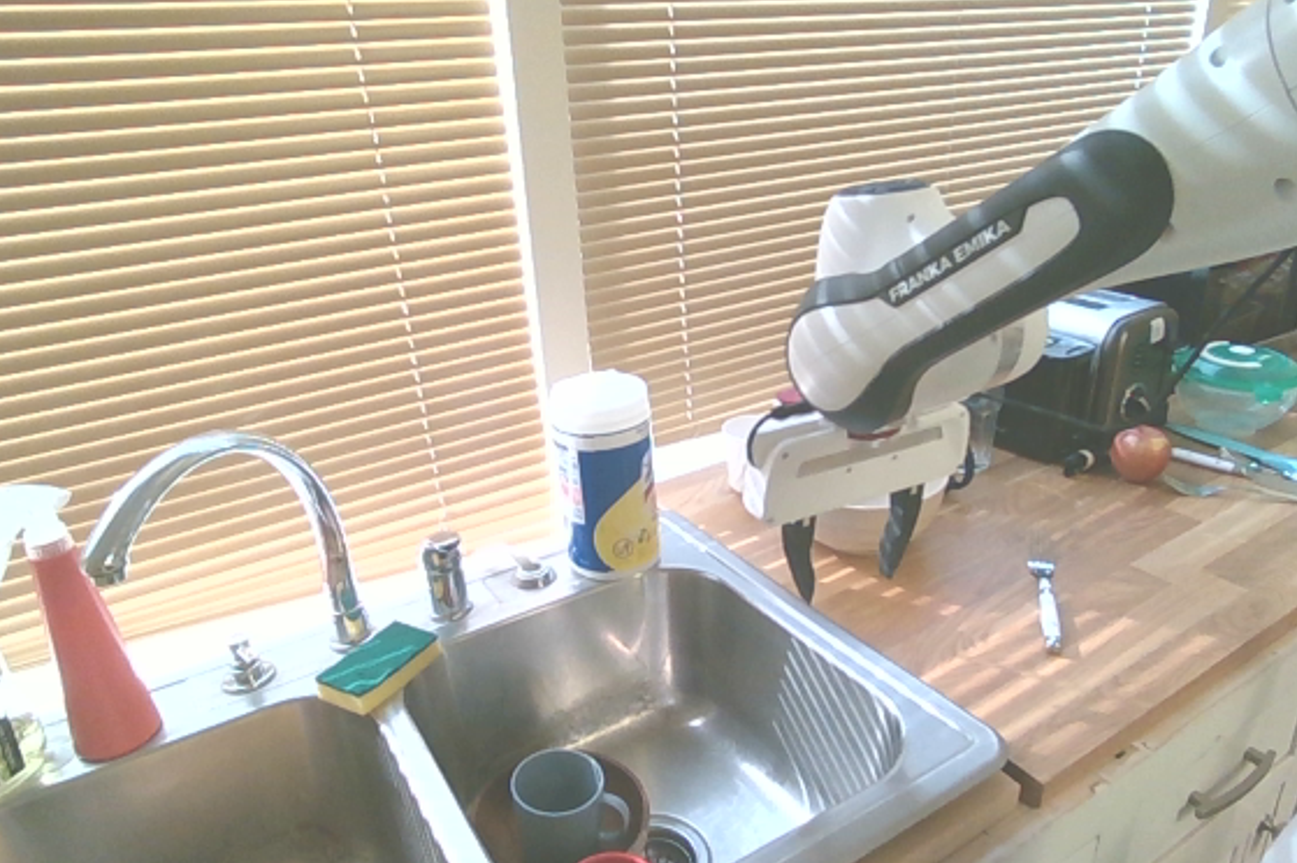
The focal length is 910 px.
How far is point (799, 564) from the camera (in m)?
0.78
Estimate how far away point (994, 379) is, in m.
0.60
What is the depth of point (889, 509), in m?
0.80
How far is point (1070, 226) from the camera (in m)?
0.43
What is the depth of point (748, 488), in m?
0.73
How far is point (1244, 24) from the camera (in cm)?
39.0
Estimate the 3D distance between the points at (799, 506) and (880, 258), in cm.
20.8
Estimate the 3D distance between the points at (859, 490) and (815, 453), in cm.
6.1
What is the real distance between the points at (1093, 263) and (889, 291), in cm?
11.4
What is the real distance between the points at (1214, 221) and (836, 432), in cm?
34.0
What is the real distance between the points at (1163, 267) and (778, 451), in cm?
31.8
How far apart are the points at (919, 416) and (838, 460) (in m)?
0.07
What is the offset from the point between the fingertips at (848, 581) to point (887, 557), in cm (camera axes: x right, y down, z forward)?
3.7, -2.0, 0.6
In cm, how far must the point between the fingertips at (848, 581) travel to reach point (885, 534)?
5.3
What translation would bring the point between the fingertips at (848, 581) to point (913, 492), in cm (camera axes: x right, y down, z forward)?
4.9, -8.1, -3.1
